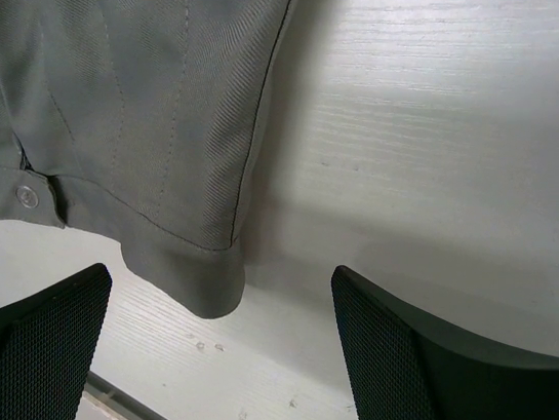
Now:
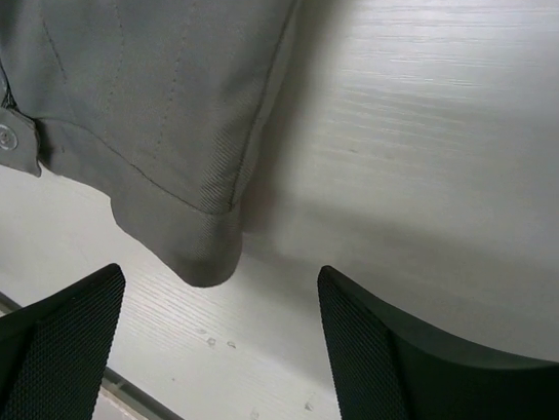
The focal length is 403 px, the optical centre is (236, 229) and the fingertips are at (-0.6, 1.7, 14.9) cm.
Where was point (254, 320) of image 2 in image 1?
[241, 323]
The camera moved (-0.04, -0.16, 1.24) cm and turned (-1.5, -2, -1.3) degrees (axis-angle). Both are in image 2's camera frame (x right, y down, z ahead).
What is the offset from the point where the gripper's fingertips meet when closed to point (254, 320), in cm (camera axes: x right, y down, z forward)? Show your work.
Same point in image 1: (241, 323)
Lens distortion: small
With the camera's turn undone = (241, 323) rotated by (1.5, 2, 1.3) degrees = (253, 312)
Disparity in y = 312 - 320 = -8 px, too small to triangulate
Depth: about 20.3 cm
Right of the camera = (x - centre x) * depth / focal length = (254 - 236) * 20.3 / 403 = 0.9 cm
Down from the camera = (y - centre y) * depth / focal length = (320 - 229) * 20.3 / 403 = 4.6 cm
From the fingertips = (right, down, depth) - fingertips = (0.9, 4.6, 20.3) - (-0.6, 1.7, 14.9) = (1.5, 2.9, 5.4) cm
Between the fingers? no
